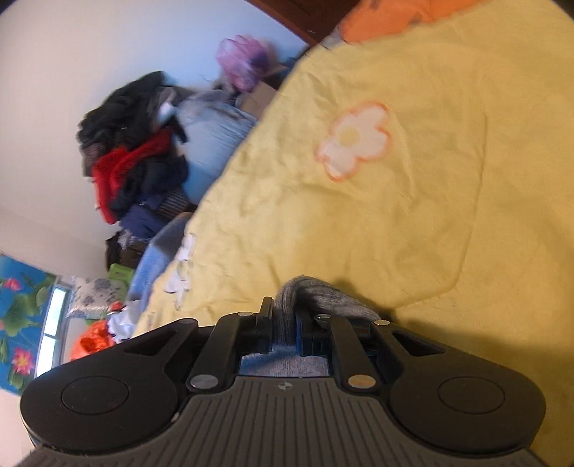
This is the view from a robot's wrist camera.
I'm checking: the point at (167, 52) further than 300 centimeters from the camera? no
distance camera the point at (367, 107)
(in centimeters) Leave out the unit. 16.4
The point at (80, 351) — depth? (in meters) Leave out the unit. 0.693
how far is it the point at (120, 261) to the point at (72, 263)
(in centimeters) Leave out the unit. 60.3
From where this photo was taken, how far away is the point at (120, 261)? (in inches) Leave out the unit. 82.4
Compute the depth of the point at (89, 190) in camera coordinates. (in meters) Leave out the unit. 1.873
